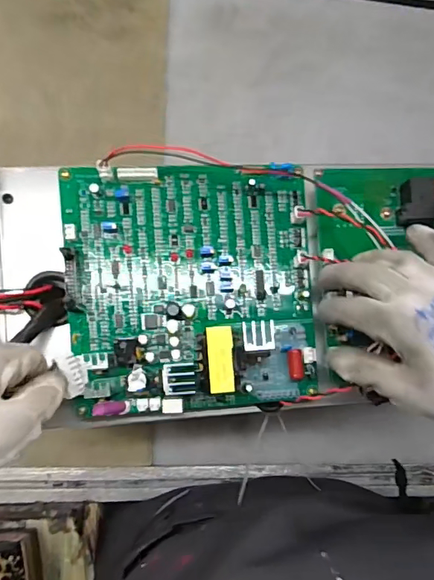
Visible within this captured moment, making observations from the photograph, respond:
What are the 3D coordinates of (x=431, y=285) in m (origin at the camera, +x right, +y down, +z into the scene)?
(0.134, -0.001, 0.278)

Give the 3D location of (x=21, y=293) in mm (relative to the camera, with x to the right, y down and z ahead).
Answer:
(-143, 8, 370)

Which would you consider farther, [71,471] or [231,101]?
[231,101]

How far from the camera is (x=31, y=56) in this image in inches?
23.95

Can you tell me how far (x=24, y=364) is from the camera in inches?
11.12

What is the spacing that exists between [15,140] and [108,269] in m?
0.324

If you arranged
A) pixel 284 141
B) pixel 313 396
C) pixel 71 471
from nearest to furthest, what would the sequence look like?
pixel 313 396 → pixel 71 471 → pixel 284 141

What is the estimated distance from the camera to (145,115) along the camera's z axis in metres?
0.600

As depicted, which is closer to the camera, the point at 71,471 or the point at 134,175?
the point at 134,175

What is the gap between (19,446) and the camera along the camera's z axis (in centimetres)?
25.2

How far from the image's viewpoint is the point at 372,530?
258 millimetres

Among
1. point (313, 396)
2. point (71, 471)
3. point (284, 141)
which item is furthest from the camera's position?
point (284, 141)

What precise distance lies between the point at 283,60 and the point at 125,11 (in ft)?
0.641

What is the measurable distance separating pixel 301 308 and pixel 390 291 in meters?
0.085

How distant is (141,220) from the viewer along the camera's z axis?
36.1 cm

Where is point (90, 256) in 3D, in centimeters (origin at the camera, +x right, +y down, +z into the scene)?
(-8.8, -2.0, 35.5)

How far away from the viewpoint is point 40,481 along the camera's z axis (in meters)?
0.524

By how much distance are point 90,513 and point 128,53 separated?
1.757 ft

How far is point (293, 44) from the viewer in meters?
0.601

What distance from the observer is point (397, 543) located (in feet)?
0.777

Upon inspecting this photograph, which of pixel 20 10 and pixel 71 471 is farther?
pixel 20 10

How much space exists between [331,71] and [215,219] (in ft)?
1.141

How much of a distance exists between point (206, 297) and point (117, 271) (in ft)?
0.217
